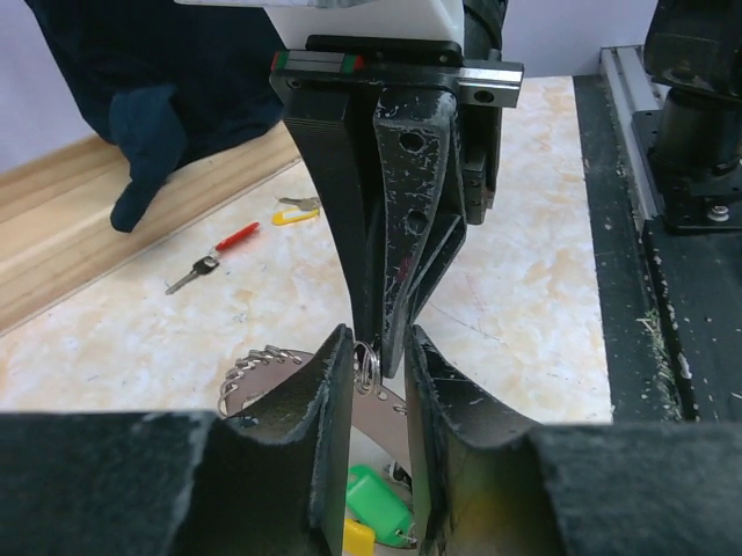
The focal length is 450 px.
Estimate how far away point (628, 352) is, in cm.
30.0
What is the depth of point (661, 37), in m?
0.33
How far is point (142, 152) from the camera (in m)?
0.38
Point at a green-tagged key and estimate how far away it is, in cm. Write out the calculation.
Location: (372, 500)
Edges: (362, 522), (394, 494)
Apparent size = sqrt((394 - 362)**2 + (522 - 494)**2) = 43 px
Actual size ~ 2.1 cm
Distance = focal length * actual size / apparent size = 450 * 2.1 / 43 = 22.0 cm
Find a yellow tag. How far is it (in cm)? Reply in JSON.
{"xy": [359, 538], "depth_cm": 21.5}
